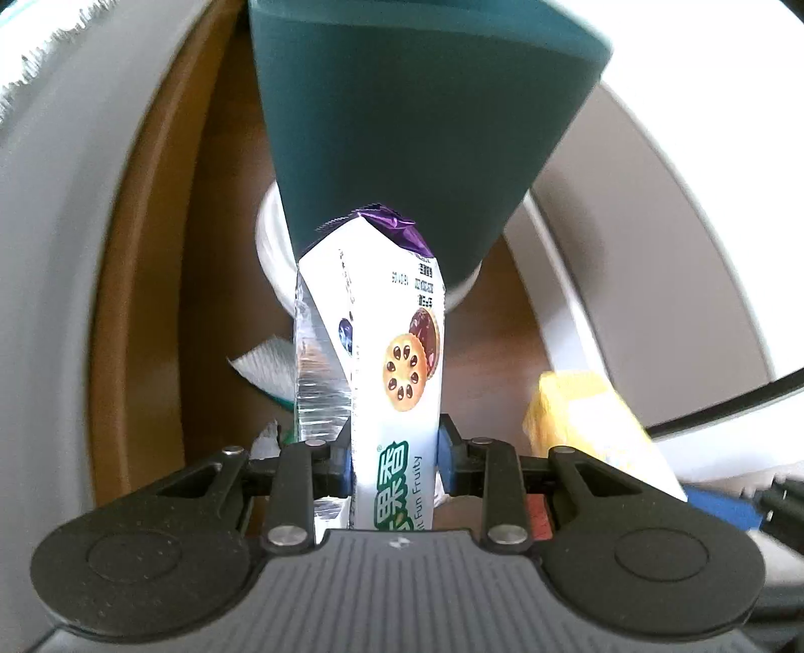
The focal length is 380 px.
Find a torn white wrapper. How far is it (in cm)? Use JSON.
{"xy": [267, 372], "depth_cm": 50.9}
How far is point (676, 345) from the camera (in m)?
0.334
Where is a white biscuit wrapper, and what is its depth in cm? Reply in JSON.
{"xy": [387, 352], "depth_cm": 11.5}
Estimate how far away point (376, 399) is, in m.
0.111
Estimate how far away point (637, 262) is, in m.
0.376
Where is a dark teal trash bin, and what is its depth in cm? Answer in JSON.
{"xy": [417, 116], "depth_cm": 17.7}
